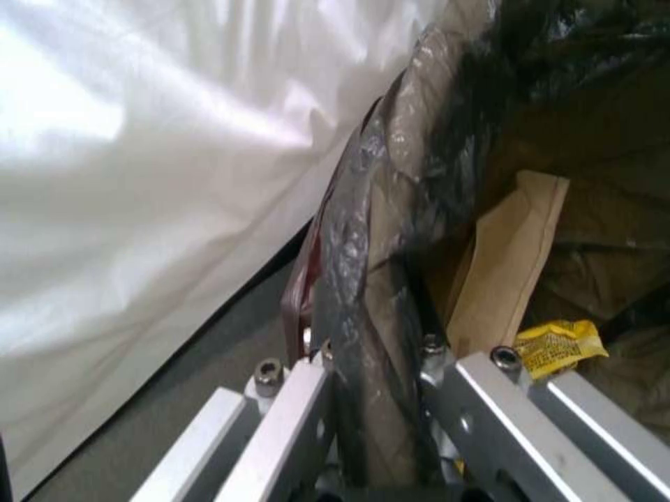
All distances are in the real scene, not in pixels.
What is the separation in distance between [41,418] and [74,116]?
0.545 ft

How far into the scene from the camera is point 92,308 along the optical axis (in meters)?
0.230

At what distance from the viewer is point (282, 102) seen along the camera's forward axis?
0.259 metres

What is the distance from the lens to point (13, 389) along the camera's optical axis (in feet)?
0.702

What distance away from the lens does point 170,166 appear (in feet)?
0.738

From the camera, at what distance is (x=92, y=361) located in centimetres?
24.4

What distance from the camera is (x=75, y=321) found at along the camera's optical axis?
226mm

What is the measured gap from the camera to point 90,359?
9.54 inches

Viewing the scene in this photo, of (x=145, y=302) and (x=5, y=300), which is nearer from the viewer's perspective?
(x=5, y=300)

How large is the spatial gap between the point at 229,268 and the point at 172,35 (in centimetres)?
14.4

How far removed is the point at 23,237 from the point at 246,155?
0.139 metres

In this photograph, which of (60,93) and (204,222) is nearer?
(60,93)

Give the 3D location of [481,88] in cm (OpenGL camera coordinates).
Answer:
(5.6, 4.7, -12.8)

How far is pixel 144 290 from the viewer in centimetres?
24.7

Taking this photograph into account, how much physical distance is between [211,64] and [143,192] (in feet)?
0.253

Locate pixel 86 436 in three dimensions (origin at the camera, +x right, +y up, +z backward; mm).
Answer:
(-206, -115, -278)

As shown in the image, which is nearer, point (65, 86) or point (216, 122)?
point (65, 86)

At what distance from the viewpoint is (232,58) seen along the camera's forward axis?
8.87 inches

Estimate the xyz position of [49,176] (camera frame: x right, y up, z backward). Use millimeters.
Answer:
(-163, 33, -191)

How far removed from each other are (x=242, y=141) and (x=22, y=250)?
142 millimetres

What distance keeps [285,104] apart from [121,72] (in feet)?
0.363
